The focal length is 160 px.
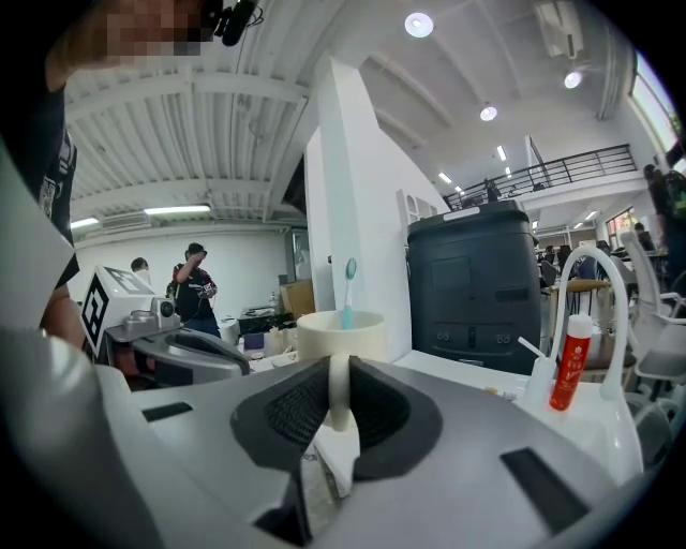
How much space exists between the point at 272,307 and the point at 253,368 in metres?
1.469

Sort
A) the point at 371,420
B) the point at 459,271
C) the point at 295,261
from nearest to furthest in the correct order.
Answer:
1. the point at 371,420
2. the point at 459,271
3. the point at 295,261

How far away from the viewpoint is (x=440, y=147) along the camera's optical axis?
13.181 ft

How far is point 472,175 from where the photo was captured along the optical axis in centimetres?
398.1

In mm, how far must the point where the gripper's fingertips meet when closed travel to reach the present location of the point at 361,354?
22

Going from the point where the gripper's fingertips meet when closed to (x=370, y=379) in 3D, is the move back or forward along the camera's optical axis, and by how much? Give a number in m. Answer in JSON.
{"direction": "back", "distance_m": 0.023}

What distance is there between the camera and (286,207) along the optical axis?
117.02 inches

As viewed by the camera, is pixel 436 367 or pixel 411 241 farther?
pixel 411 241

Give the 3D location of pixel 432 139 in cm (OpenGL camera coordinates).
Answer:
(289.4, 440.8, -393.8)

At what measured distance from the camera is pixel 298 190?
8.266ft

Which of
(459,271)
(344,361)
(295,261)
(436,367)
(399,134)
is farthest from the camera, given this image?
(399,134)

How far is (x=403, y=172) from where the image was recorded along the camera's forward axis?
2.255 metres

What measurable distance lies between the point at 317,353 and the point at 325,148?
0.868 meters

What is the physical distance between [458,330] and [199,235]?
15.331 ft

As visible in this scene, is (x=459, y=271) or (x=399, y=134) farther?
(x=399, y=134)

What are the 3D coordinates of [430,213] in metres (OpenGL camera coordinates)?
(1.354, 0.962, -2.252)

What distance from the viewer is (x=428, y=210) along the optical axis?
2220 mm

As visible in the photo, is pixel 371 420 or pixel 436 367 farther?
pixel 436 367

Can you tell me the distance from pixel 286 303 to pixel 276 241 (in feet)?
8.820

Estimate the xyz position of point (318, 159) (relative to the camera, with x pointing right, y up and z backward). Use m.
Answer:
(-0.276, 1.323, -1.596)

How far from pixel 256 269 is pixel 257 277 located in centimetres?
18.0

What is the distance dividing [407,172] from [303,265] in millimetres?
2302

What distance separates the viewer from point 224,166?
181.7cm

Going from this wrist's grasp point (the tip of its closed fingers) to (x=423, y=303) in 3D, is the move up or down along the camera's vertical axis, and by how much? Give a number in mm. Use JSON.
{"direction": "down", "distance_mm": 69}

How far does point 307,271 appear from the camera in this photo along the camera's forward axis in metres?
2.351

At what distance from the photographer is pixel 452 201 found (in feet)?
16.054

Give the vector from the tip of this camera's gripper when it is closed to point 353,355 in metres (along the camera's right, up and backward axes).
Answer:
(0.014, -0.004, -0.003)
